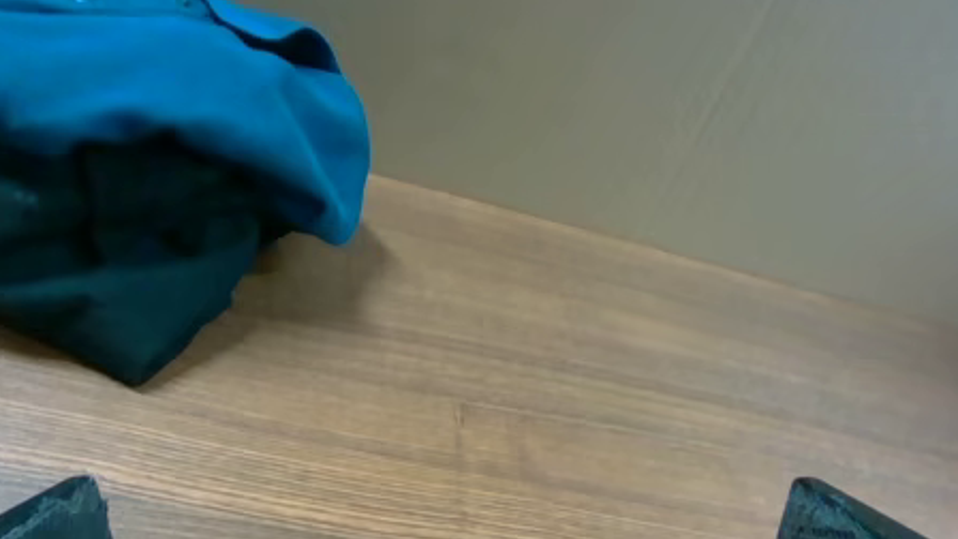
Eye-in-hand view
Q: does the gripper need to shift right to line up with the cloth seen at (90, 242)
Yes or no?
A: no
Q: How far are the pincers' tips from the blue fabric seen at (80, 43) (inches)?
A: Looks like 12.3 inches.
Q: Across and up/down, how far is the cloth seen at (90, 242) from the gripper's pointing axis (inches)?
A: Shift 6.7 inches to the left and 2.4 inches down.
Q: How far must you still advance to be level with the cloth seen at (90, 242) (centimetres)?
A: Roughly 22.7 centimetres ahead of the tips.
